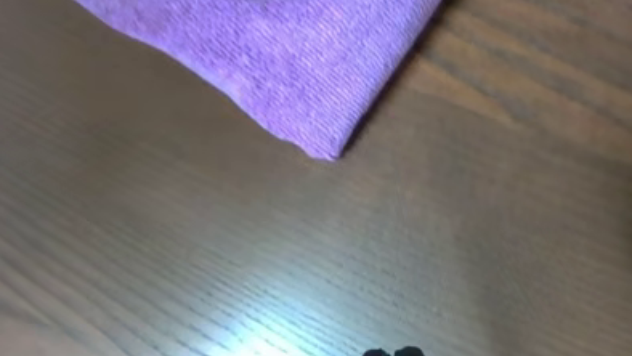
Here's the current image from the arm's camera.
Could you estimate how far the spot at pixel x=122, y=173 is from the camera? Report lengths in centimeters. 28.1 centimeters, roughly.
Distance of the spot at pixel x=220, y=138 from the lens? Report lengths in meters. 0.266 meters.
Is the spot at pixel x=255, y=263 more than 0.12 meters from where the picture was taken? yes
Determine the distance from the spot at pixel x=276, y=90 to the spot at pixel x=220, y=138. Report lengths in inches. Approximately 2.3 inches.
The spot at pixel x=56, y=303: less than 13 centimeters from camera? no
